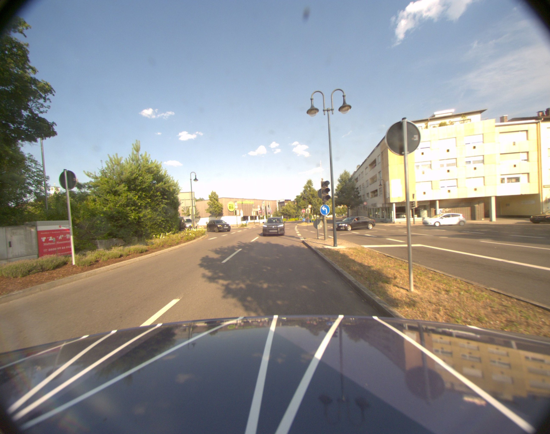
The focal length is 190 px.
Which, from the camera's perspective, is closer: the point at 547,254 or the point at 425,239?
the point at 547,254

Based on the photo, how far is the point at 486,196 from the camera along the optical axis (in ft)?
96.8

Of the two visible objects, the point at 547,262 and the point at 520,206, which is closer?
the point at 547,262

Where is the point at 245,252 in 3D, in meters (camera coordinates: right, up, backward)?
(-1.48, -1.63, -9.36)

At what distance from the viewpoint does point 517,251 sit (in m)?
7.80

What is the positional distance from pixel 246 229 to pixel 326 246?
20.7 meters

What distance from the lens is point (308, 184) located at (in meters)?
52.2

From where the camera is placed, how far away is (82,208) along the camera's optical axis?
998cm

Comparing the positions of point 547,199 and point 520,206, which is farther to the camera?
point 520,206

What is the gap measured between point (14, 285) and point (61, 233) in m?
4.54

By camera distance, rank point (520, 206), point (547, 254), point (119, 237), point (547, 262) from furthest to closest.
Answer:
point (520, 206) > point (119, 237) > point (547, 254) > point (547, 262)

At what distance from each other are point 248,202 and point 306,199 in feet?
72.3

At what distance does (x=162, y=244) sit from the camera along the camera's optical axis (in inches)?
418

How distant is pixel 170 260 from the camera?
318 inches

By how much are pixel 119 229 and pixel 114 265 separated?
6.31 metres

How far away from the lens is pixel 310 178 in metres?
53.6

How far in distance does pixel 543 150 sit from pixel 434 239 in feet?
96.6

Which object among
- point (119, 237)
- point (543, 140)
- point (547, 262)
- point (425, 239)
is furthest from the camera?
point (543, 140)

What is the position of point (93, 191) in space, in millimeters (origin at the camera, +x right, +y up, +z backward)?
(-12243, 1883, -12950)

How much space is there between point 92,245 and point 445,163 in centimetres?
3739

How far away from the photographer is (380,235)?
14.5m

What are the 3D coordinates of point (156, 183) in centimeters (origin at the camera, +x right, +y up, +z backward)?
(-997, 299, -1606)

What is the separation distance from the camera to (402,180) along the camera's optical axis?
27.5 metres
